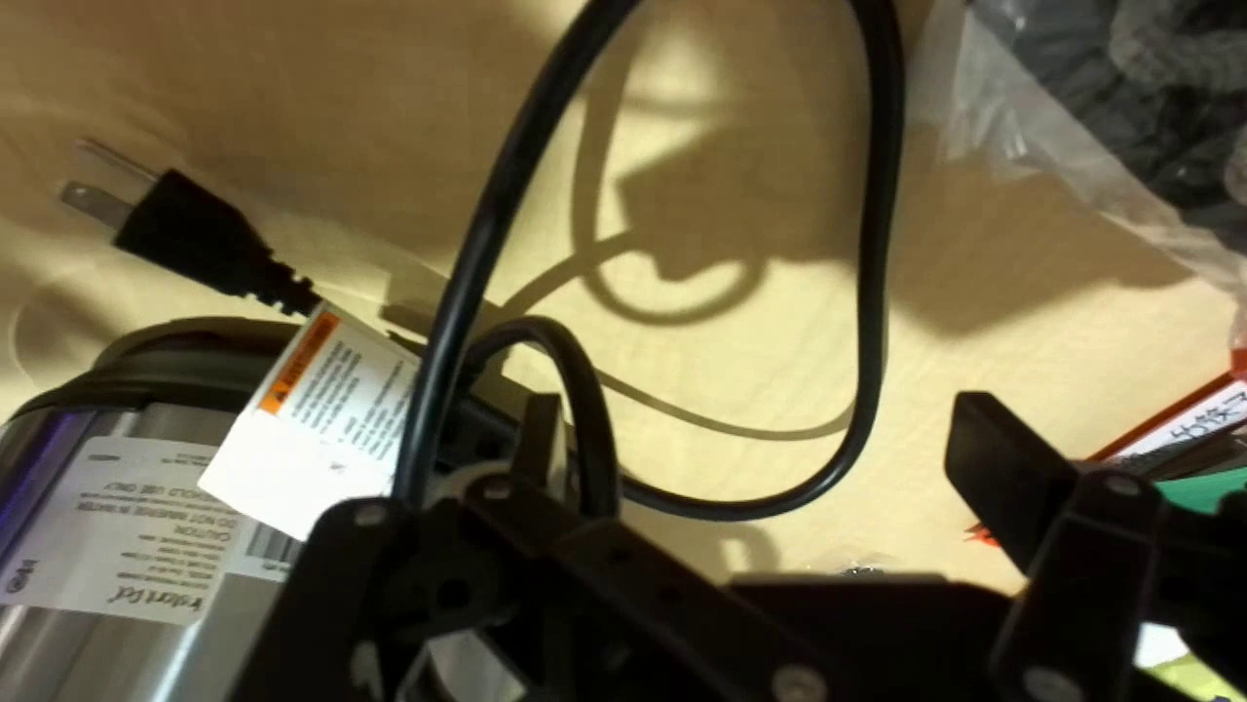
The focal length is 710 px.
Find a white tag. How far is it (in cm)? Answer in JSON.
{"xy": [123, 549], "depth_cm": 21.1}
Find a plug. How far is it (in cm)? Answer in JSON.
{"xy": [183, 230], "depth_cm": 21.8}
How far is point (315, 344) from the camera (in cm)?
19.8
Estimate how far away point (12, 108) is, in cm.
20.8
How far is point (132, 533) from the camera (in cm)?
21.4
